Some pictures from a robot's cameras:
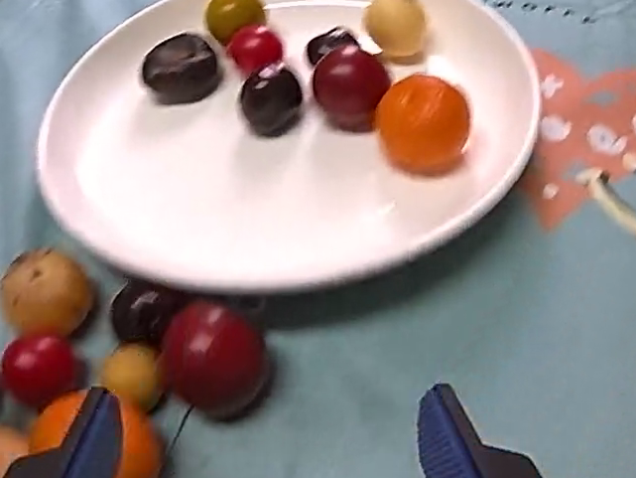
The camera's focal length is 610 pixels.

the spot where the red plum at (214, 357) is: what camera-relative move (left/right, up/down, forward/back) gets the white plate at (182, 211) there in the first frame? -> 2.3 centimeters right, 5.5 centimeters down, 8.1 centimeters back
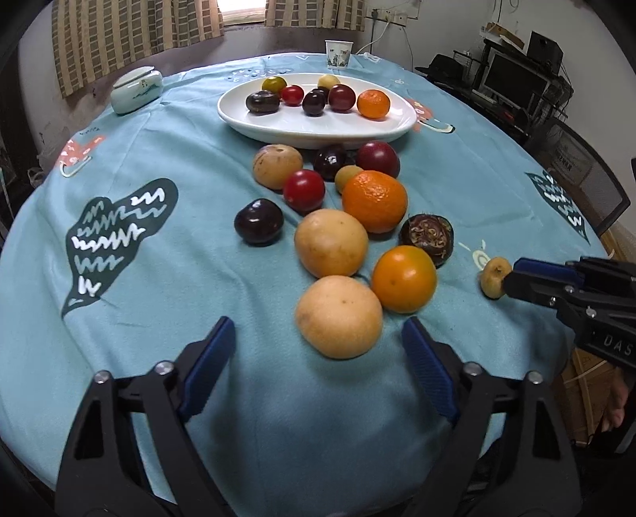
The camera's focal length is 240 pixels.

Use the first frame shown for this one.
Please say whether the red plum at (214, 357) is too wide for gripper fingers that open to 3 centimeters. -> Yep
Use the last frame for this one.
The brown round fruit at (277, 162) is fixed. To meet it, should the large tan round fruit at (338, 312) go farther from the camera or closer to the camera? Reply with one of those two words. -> Farther
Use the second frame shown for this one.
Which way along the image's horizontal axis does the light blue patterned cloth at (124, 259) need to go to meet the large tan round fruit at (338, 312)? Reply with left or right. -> Right
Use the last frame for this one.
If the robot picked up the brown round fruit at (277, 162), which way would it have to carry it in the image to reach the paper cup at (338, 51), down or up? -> Up
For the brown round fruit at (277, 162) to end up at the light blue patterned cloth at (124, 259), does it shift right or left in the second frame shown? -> Left
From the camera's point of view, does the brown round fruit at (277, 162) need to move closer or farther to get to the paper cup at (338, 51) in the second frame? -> Farther
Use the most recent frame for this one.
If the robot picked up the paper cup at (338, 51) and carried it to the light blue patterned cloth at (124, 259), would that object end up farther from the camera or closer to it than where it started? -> Closer
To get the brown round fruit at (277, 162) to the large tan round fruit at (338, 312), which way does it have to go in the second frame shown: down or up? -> Down
